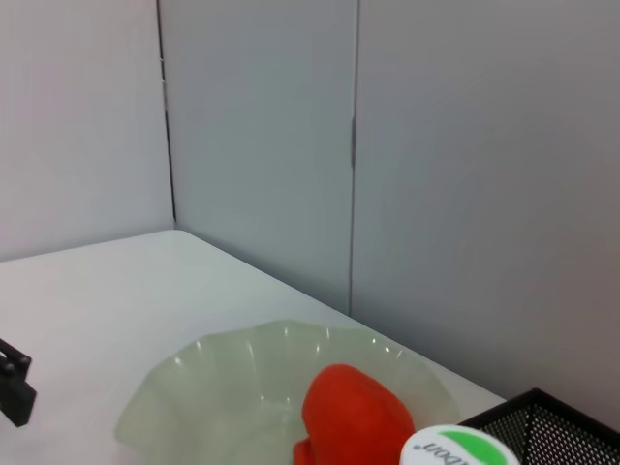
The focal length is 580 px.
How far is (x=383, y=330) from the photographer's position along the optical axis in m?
0.640

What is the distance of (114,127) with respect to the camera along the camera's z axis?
0.863 m

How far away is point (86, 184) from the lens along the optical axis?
860mm

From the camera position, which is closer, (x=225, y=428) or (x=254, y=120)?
(x=225, y=428)

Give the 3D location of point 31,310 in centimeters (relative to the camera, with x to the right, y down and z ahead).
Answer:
(-31.5, 8.5, 65.6)

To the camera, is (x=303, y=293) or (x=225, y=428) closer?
(x=225, y=428)

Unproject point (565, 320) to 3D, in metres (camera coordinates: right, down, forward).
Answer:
(0.199, 0.069, 0.474)

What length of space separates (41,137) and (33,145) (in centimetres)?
1.6

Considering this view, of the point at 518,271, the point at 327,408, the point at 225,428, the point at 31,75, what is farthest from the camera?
the point at 31,75

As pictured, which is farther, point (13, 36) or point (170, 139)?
point (170, 139)

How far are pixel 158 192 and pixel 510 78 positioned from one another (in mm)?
620

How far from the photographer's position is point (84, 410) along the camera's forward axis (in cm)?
47.8

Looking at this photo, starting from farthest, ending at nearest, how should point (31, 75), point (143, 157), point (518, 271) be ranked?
1. point (143, 157)
2. point (31, 75)
3. point (518, 271)

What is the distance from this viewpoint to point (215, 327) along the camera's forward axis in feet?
2.017

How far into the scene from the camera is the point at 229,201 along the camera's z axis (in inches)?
32.70

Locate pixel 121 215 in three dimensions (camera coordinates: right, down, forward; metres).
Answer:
(-0.299, -0.028, 0.904)

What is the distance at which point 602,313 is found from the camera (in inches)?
17.69

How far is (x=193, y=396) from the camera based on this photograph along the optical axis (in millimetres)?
441

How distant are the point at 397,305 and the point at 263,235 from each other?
24.0 cm

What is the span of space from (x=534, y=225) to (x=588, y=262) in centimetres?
5.0

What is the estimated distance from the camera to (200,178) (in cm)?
88.0

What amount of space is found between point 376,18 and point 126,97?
453mm

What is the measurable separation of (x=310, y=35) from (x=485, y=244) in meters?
0.295
